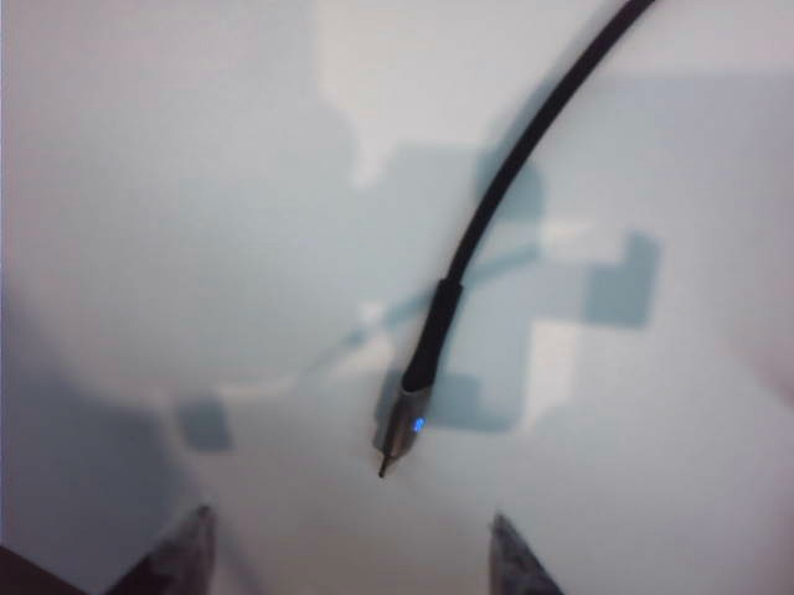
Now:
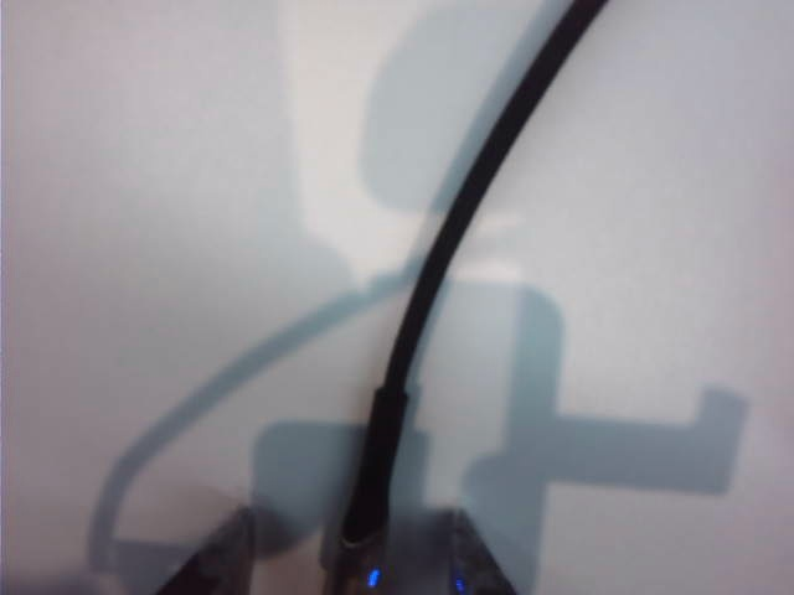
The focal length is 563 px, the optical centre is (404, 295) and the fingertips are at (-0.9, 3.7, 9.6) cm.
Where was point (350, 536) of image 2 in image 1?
[406, 387]
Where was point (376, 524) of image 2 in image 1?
[425, 384]
